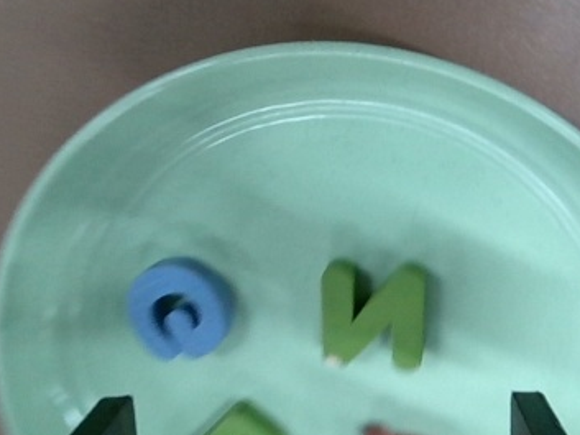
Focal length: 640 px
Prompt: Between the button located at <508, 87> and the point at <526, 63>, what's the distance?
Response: I don't see the button anywhere in the frame.

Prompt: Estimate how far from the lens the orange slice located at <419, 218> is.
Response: I don't see the orange slice anywhere in the frame.

